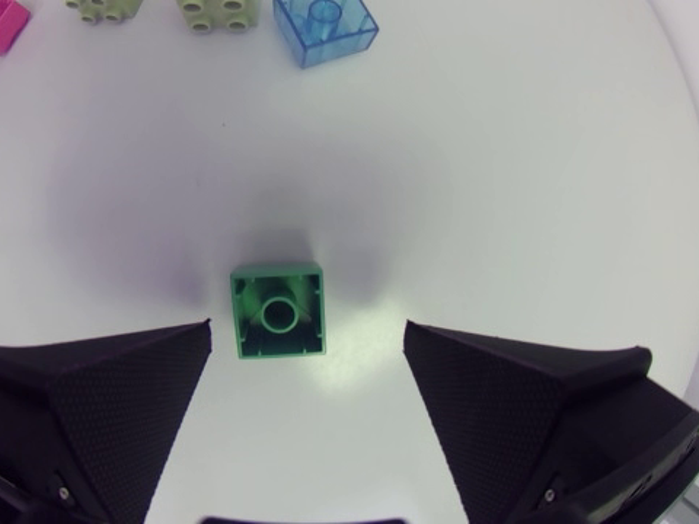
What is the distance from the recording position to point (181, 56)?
108mm

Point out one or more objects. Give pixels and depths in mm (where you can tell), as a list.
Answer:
- white table (514, 175): 147 mm
- green square brick (280, 310): 116 mm
- clear blue brick (326, 26)

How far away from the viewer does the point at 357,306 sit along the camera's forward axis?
0.459ft

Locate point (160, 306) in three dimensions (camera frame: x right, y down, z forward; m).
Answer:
(-0.079, 0.020, 0.123)

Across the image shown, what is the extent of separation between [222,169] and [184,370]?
79 millimetres

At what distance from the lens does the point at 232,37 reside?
0.11 meters

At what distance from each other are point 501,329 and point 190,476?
0.604 feet

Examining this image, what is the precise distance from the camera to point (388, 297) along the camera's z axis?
142mm

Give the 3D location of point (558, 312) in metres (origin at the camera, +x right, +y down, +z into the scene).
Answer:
(0.124, 0.031, 0.166)

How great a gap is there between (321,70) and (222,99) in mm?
43

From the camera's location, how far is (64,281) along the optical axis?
11.1 centimetres

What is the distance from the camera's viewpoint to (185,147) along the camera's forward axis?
0.12m

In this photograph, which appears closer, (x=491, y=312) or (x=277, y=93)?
(x=277, y=93)

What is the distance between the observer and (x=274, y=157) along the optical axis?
124 mm

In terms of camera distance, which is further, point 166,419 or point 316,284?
point 316,284

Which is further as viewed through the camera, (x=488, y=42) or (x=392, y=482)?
(x=392, y=482)

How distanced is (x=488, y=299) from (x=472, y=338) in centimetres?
8.4

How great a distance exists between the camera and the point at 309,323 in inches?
4.77
